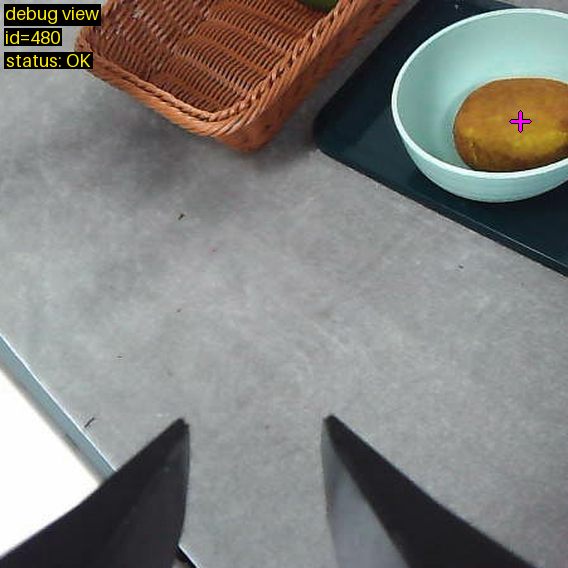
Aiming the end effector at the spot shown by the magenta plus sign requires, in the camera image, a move up.
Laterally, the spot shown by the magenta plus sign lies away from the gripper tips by 14.4 cm to the right.
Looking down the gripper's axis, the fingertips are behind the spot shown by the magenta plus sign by 21.8 cm.
